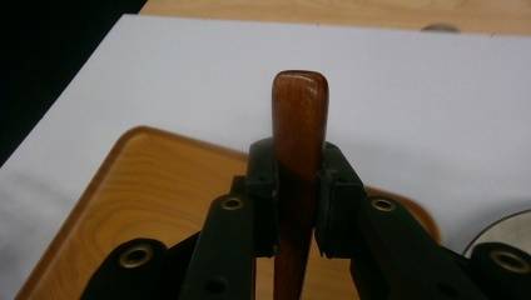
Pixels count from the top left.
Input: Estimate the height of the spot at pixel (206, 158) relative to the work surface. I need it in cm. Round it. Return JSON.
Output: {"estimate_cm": 0}
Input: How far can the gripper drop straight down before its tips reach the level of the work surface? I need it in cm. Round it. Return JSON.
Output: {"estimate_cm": 17}
